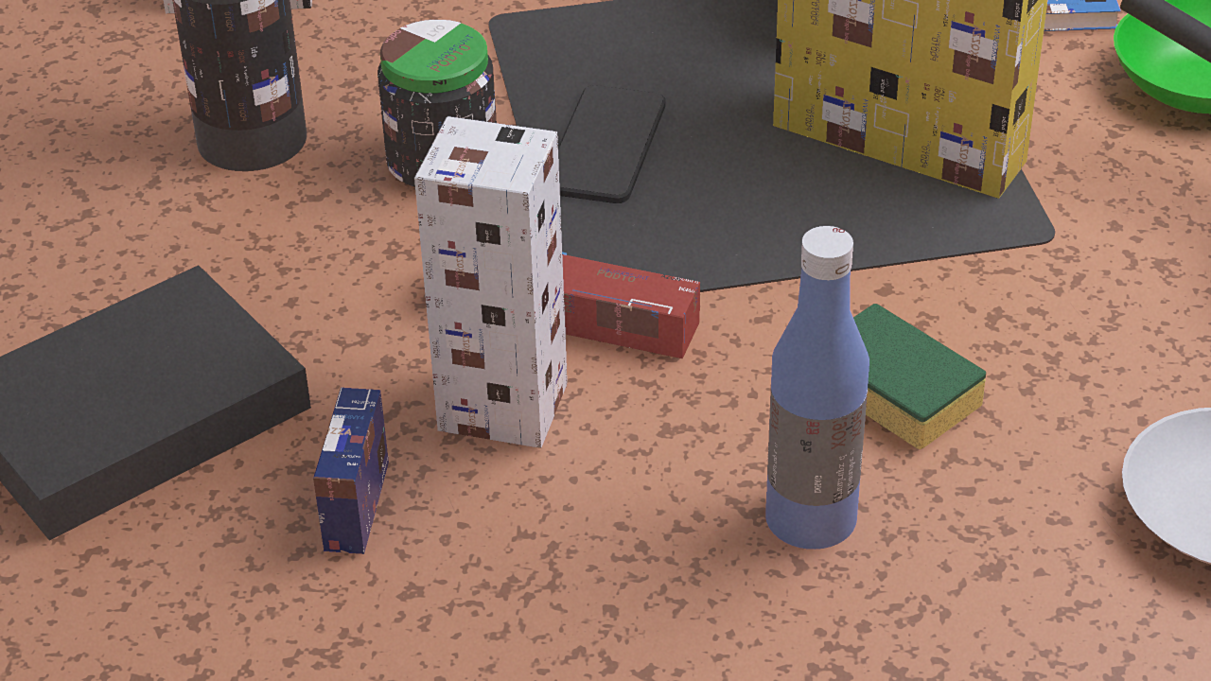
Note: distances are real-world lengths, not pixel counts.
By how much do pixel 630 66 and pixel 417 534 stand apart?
1.812ft

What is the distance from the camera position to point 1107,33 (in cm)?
190.5

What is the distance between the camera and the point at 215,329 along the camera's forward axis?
62.12 inches

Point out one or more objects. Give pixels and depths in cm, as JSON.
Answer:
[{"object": "bottle", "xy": [817, 403], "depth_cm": 137.8}, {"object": "sponge", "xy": [915, 378], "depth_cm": 153.6}]

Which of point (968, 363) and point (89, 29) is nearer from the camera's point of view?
point (968, 363)

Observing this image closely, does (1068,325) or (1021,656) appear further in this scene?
(1068,325)

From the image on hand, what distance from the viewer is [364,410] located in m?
1.47

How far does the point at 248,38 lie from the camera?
1702 mm

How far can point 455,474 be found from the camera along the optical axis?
1.52 meters

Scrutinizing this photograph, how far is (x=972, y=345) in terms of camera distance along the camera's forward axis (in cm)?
160.9

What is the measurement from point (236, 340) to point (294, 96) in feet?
0.91

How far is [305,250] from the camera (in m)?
1.71

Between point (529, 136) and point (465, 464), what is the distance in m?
0.24

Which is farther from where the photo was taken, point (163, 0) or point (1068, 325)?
point (163, 0)

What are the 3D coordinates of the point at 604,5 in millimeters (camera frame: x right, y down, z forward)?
(-1, -289, 1947)

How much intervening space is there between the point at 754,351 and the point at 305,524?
34.6 centimetres

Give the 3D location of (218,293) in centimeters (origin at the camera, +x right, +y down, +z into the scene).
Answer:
(-27.6, -3.3, 160.7)

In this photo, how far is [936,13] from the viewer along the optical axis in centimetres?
166.1
